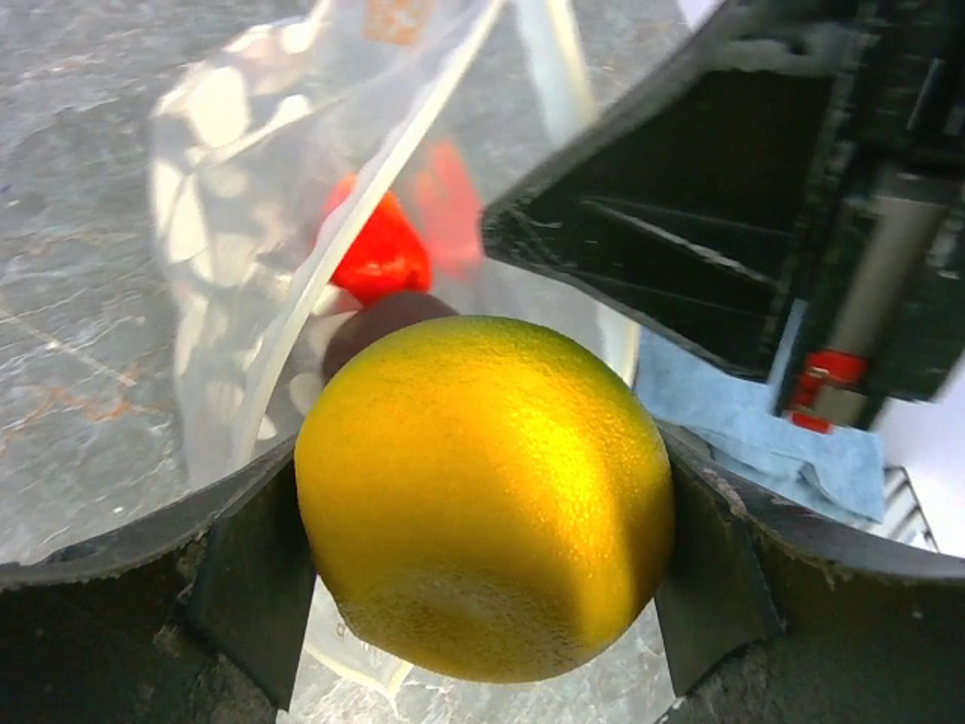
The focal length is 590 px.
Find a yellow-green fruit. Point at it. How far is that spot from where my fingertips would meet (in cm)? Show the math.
Where the fingertips would meet: at (482, 437), depth ~ 14.9 cm
Yellow-green fruit: at (484, 474), depth ~ 9.1 cm
Forward = object depth - fingertip depth = 9.1 - 14.9 = -5.8 cm
Right of the fingertips ~ 0.1 cm
Down from the fingertips ~ -0.2 cm
Straight-line distance = sqrt(forward**2 + right**2 + down**2) = sqrt((-5.8)**2 + 0.1**2 + (-0.2)**2) = 5.8 cm
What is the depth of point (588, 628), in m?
0.094
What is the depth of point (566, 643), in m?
0.095
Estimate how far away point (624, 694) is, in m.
0.375
